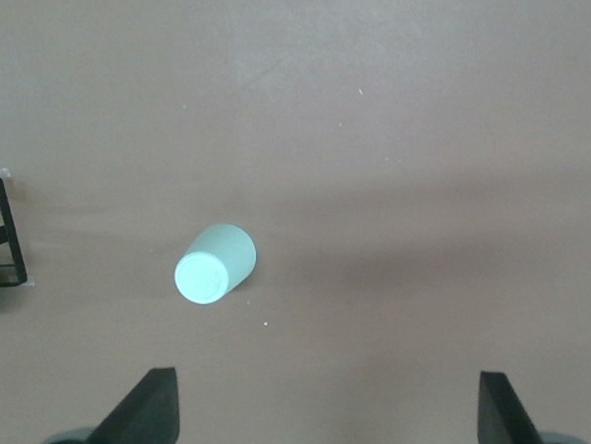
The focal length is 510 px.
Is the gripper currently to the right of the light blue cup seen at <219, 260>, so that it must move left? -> yes
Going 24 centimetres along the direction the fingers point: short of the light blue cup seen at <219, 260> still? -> yes
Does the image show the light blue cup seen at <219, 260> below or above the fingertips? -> above
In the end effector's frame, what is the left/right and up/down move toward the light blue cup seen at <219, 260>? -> 13.6 centimetres left / 4.6 centimetres down
